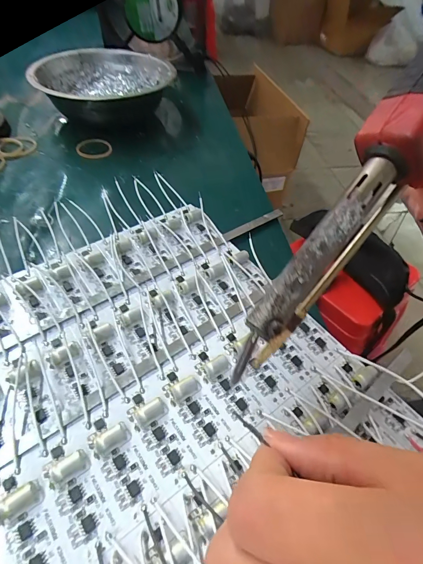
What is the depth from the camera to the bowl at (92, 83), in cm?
32.6
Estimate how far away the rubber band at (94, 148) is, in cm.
28.8
